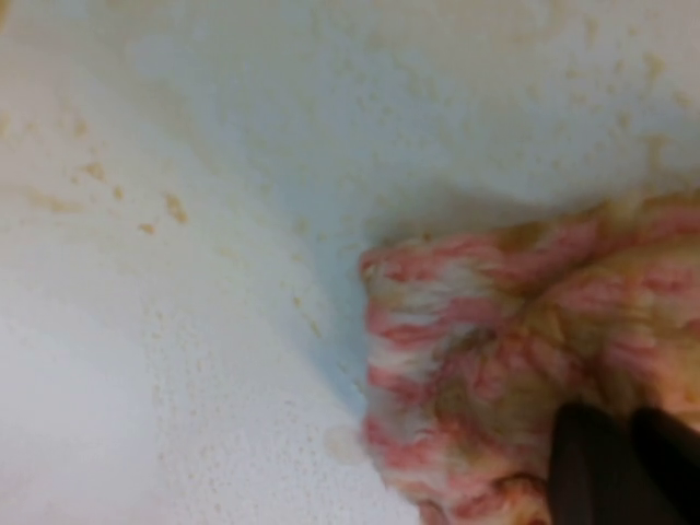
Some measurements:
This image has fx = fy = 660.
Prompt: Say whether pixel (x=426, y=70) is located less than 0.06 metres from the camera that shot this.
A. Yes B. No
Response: B

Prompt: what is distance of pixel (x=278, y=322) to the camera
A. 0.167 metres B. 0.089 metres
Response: A

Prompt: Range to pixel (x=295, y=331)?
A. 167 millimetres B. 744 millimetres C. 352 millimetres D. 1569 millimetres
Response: A

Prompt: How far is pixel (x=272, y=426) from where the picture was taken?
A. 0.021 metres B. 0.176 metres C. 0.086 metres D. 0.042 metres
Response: B

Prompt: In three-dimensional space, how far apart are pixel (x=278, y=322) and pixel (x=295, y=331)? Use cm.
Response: 0.5 centimetres

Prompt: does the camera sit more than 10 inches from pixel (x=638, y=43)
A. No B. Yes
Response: A

